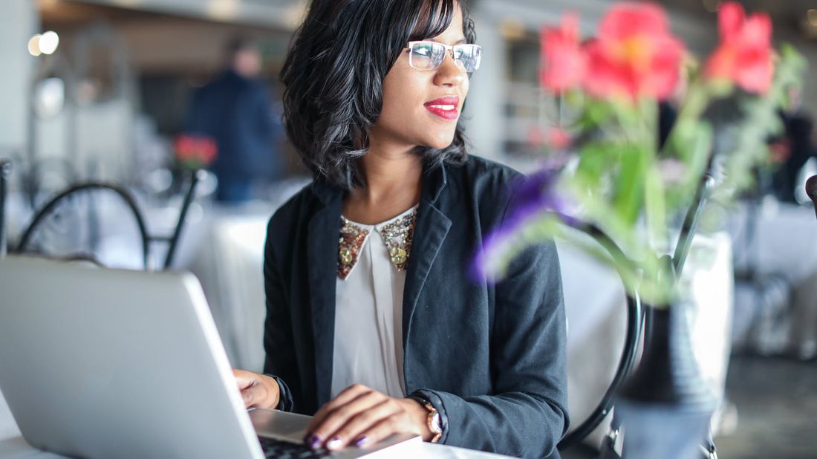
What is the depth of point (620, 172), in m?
0.567
